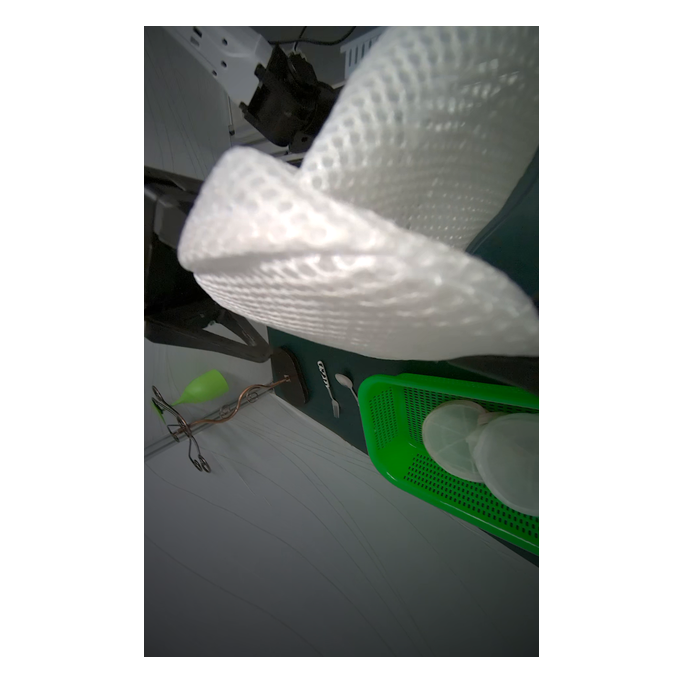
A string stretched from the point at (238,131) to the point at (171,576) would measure 97.8 centimeters.
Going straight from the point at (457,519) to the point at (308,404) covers 47.2 centimeters.
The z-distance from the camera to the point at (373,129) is 5.2 centimeters.
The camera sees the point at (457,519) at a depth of 52.2 centimeters.
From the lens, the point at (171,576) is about 43.0 centimeters away.
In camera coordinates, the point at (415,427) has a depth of 49.9 centimeters.
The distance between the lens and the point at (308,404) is 75.4 centimeters.
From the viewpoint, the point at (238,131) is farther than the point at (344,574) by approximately 9.9 centimeters.
